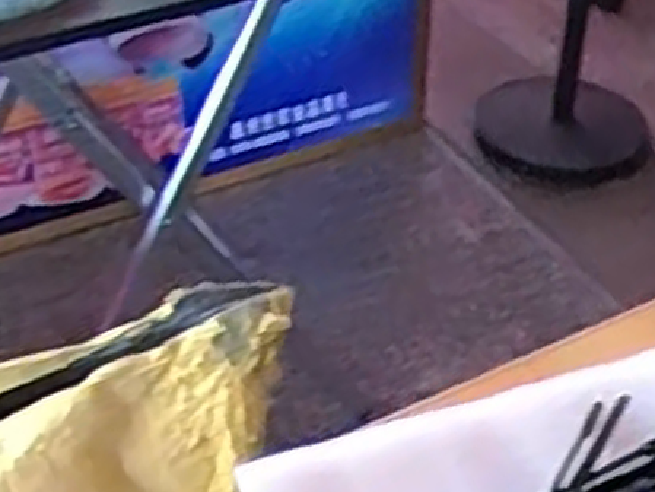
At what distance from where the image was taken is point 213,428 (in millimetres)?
635

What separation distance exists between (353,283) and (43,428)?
1081mm

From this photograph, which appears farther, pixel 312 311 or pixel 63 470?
pixel 312 311

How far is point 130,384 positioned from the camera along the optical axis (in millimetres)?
638

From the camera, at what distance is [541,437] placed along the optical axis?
467 mm

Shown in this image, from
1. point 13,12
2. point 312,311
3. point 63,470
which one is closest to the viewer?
point 63,470

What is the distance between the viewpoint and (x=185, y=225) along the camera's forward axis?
157.1cm

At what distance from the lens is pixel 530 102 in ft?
6.219

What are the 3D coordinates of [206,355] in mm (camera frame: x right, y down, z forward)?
(-68, 61, 639)

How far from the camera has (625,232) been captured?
189.3 centimetres

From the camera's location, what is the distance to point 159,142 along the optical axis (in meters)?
1.732

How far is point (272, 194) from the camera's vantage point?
1840mm

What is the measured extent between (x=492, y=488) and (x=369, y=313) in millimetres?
1215

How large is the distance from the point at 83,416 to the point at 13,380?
57 millimetres

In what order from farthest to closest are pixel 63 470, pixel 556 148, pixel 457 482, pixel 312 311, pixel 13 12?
pixel 556 148 > pixel 312 311 > pixel 13 12 > pixel 63 470 > pixel 457 482

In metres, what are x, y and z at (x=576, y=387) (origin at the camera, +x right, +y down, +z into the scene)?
(0.109, 0.062, 0.492)

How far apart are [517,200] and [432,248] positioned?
0.239 m

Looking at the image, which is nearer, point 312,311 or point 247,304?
point 247,304

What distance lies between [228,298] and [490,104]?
1.359m

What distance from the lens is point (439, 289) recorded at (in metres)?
1.674

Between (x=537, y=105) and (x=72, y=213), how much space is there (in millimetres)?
785

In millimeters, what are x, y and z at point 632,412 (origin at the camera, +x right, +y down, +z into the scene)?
(128, 70, 473)
